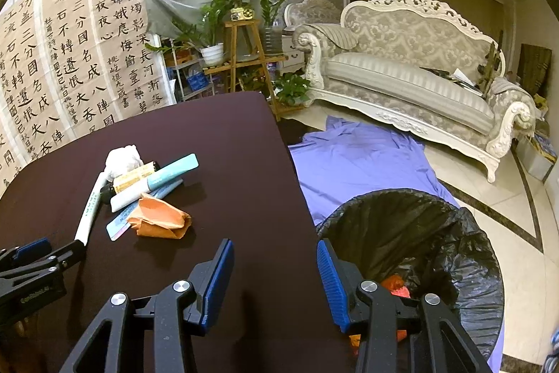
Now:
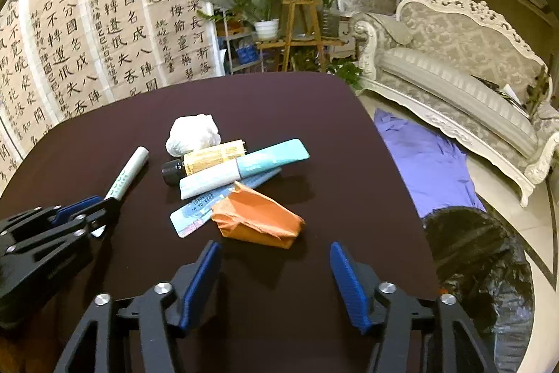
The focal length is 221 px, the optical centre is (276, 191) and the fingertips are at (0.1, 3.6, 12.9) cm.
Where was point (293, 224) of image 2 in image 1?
[179, 218]
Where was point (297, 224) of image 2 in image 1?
[181, 218]
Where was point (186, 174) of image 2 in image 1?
[116, 193]
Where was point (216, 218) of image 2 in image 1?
[130, 221]
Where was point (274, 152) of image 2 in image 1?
[173, 167]
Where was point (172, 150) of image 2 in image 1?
[108, 177]
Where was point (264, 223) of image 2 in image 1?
[160, 220]
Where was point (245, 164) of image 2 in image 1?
[151, 179]
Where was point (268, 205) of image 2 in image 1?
[162, 206]
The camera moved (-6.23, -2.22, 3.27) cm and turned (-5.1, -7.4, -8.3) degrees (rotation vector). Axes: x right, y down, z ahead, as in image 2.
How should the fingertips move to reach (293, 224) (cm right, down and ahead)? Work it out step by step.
Same point in image 1: (179, 218)
Lens distortion: too large to triangulate
Estimated depth ≈ 12.7 cm
Right of the camera = (x - centre x) * depth / focal length = (293 - 276) * 12.7 / 221 = 1.0 cm
Down from the camera = (y - centre y) * depth / focal length = (224 - 191) * 12.7 / 221 = 1.9 cm
From the fingertips = (right, down, depth) - fingertips = (1.0, 1.9, 12.7) - (0.1, 3.6, 12.9) = (0.9, -1.7, -0.2) cm
Between the fingers? maybe
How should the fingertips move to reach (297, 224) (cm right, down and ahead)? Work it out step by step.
Same point in image 1: (181, 218)
Lens distortion: too large to triangulate
Estimated depth ≈ 12.7 cm
Right of the camera = (x - centre x) * depth / focal length = (297 - 276) * 12.7 / 221 = 1.2 cm
Down from the camera = (y - centre y) * depth / focal length = (224 - 191) * 12.7 / 221 = 1.9 cm
From the fingertips = (right, down, depth) - fingertips = (1.2, 1.9, 12.7) - (0.1, 3.6, 12.9) = (1.1, -1.7, -0.2) cm
Between the fingers? maybe
